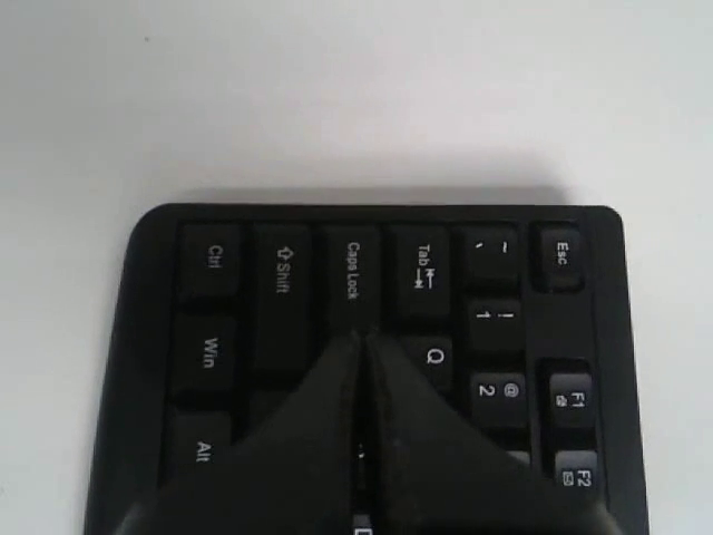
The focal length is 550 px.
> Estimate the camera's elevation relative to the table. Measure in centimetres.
16.6 cm
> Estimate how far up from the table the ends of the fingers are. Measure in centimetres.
4.2 cm
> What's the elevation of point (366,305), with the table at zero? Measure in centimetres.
1.9 cm
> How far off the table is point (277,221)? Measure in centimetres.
1.5 cm
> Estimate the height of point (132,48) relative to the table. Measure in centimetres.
0.0 cm
